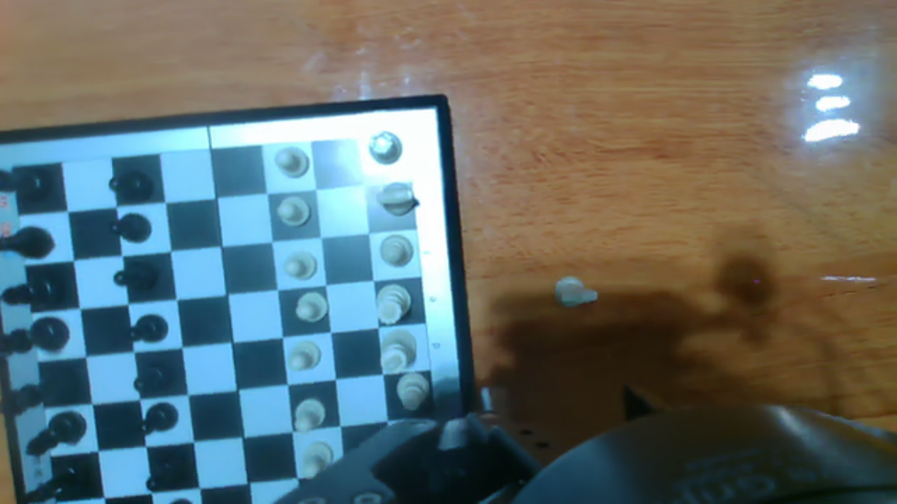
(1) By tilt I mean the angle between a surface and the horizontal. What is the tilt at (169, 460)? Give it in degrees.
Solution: 2
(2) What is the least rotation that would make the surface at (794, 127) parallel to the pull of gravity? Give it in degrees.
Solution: 90
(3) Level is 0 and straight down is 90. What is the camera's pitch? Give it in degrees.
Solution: 87
